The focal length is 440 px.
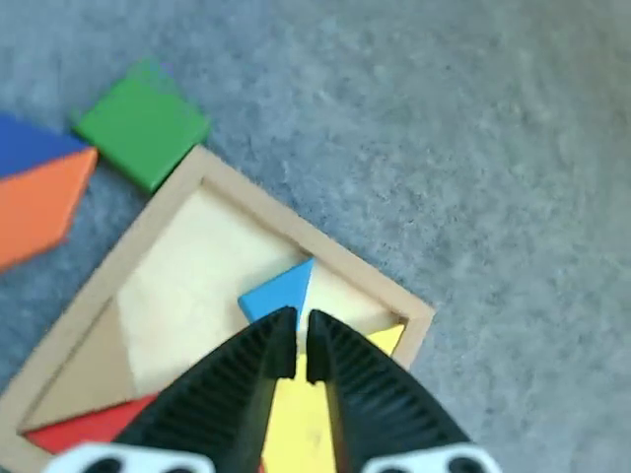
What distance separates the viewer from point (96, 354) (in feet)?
0.481

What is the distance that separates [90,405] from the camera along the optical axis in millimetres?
143

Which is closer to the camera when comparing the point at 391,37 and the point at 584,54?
the point at 391,37

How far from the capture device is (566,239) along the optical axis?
0.236m

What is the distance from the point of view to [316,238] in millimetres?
182

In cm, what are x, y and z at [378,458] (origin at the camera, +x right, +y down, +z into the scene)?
(0.9, 3.8, 7.6)

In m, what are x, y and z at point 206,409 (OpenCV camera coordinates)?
(-0.023, 0.033, 0.086)

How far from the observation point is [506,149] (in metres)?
0.233

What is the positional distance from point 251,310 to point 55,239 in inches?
2.73

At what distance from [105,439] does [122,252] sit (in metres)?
0.061

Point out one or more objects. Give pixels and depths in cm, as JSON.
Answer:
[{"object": "small blue triangle", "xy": [281, 292], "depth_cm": 16.9}]

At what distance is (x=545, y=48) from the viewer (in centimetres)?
25.7

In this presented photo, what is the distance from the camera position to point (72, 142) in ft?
0.504

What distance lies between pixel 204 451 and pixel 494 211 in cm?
18.7

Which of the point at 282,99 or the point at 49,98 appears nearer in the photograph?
the point at 49,98

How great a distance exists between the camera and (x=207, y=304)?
16.7cm

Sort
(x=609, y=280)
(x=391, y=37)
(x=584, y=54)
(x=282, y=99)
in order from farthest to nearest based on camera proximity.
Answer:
1. (x=584, y=54)
2. (x=609, y=280)
3. (x=391, y=37)
4. (x=282, y=99)

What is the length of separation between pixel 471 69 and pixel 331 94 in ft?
0.275
